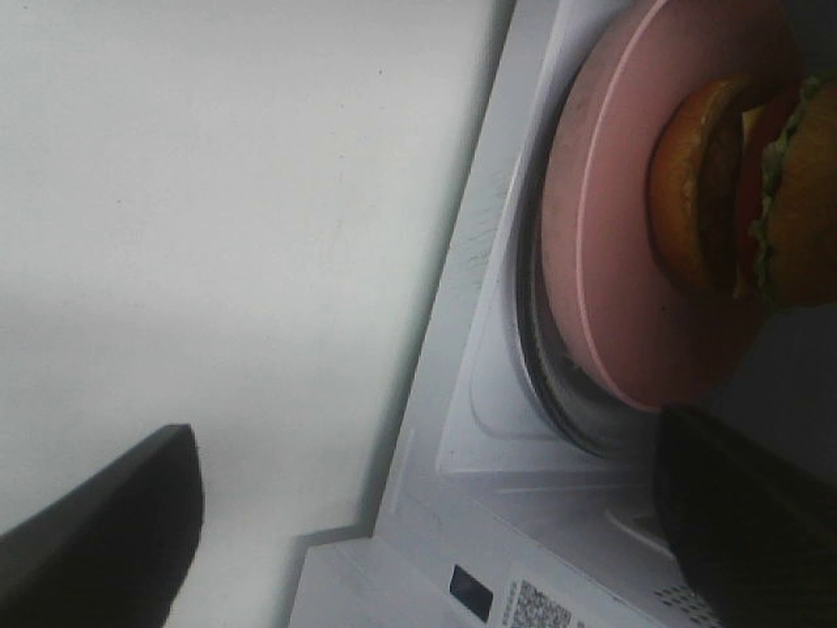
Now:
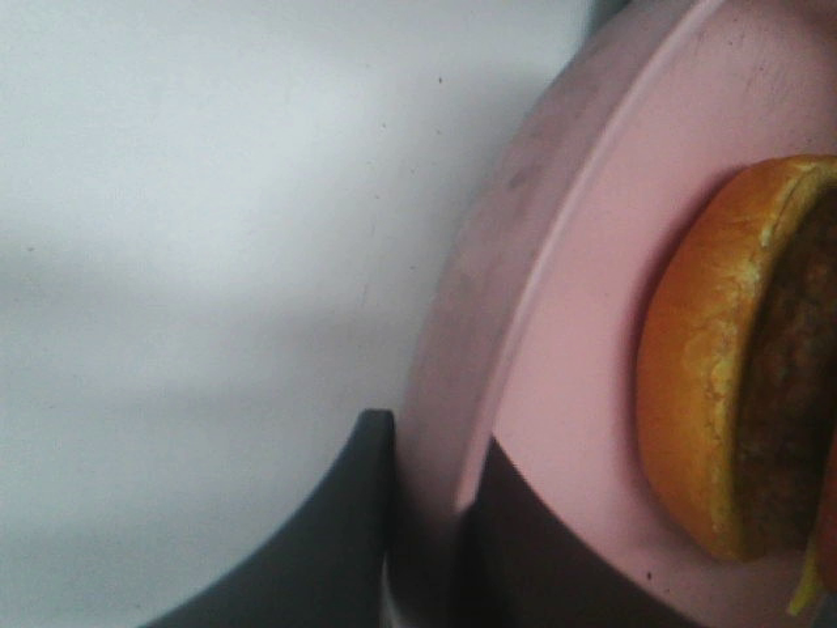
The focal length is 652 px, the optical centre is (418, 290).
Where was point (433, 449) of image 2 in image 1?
moved
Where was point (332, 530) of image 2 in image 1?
on the gripper
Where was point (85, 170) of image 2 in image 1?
[150, 139]
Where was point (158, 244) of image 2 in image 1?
[195, 187]
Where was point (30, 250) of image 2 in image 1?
[119, 188]
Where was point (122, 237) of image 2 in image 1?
[173, 182]
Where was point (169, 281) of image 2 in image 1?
[202, 212]
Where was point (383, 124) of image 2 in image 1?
[343, 108]
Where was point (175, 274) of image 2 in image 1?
[206, 207]
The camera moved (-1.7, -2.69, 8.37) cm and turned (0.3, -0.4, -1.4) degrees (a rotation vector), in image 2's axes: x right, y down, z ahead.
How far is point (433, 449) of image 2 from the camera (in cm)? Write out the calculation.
Same point in image 1: it moved, so can't triangulate
Depth ≈ 8.4 cm
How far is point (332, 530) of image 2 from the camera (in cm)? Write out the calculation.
Same point in image 1: it moves with the camera, so can't triangulate
Depth ≈ 7.7 cm
